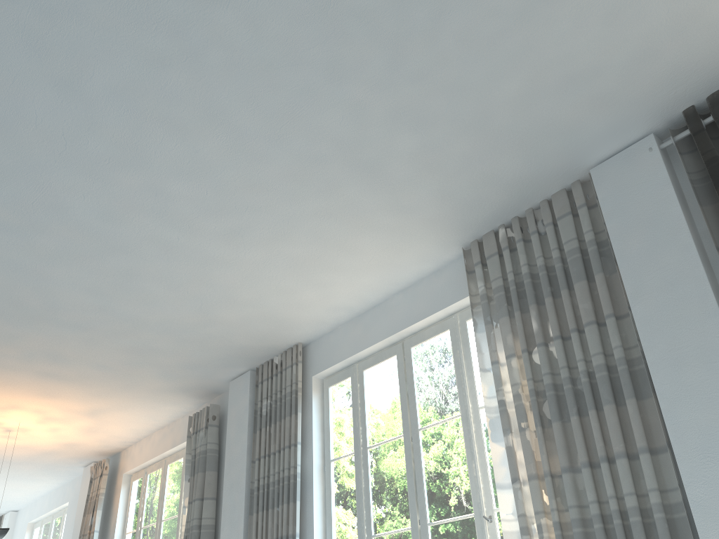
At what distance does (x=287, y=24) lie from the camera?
2590mm

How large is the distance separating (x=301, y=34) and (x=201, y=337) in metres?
3.15

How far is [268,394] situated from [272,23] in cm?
360

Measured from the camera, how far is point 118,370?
5.70 m

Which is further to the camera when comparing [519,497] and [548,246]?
[548,246]

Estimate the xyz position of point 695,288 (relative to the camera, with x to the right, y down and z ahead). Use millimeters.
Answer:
(1533, 52, 2841)

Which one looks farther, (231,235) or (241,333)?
(241,333)

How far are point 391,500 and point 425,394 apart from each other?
2.46 feet

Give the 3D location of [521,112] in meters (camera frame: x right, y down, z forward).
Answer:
(0.81, -0.82, 3.10)

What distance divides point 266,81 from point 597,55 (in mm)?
1503

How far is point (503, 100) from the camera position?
119 inches

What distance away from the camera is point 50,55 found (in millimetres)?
2667

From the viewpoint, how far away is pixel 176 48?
267 cm

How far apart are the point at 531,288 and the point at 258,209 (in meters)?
1.67

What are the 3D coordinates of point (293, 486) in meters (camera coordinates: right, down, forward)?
(-0.51, 1.61, 4.81)

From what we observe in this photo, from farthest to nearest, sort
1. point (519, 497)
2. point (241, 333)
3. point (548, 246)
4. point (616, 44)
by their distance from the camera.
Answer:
point (241, 333)
point (548, 246)
point (519, 497)
point (616, 44)

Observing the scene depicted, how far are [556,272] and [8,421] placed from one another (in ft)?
20.2

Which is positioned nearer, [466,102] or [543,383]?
[466,102]

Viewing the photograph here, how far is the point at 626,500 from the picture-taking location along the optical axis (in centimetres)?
281

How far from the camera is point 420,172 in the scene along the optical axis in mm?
3466

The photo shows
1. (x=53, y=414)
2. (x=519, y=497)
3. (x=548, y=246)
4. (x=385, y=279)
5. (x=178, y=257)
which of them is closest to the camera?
(x=519, y=497)

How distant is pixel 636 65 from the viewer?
2.87 metres

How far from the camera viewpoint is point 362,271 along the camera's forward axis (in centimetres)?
437
